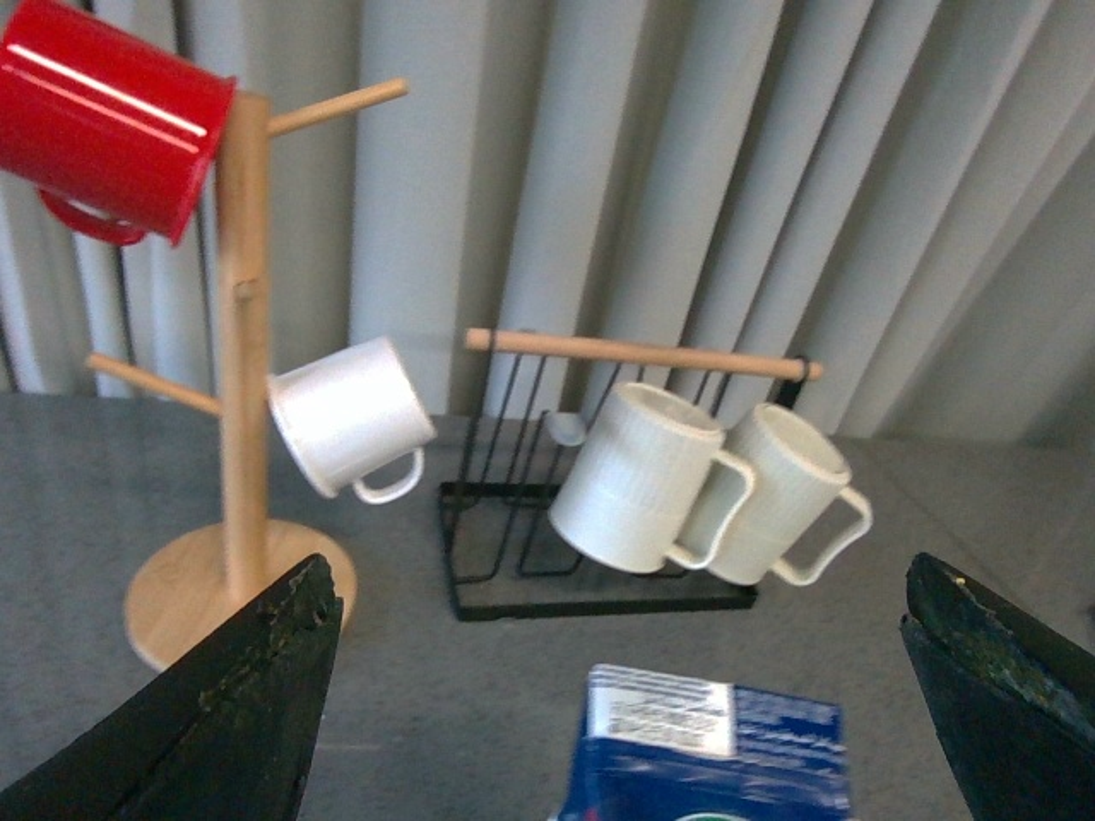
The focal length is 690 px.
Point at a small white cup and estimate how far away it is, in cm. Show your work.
Pixel: (348, 411)
Endpoints: (295, 457), (416, 396)
Apparent span = √((416 − 295)² + (457 − 396)²) = 136 px
True span ≈ 6.6 cm
Depth = focal length × true span ÷ apparent span = 690 × 6.6 ÷ 136 = 33.5 cm
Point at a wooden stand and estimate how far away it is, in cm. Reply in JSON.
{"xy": [214, 568], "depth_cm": 41.5}
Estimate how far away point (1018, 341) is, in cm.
78.9
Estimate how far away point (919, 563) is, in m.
0.096
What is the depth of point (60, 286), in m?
0.512
